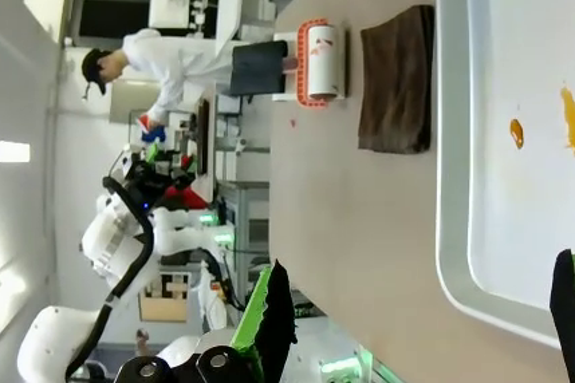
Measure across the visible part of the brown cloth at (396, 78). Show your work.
Physical size ≈ 15.8 cm
Opposite edges: (395, 153), (397, 16)
Size in pixels = √((397 - 395)² + (153 - 16)²) = 137 px
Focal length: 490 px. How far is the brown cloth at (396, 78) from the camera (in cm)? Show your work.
Distance from the camera = focal length × physical size / size in pixels = 490 × 15.8 / 137 = 56.5 cm
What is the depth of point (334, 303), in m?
0.721
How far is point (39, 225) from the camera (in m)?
4.634
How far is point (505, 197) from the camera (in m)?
0.378
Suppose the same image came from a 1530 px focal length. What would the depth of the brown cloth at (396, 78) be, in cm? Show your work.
Distance from the camera = focal length × physical size / size in pixels = 1530 × 15.8 / 137 = 176.5 cm
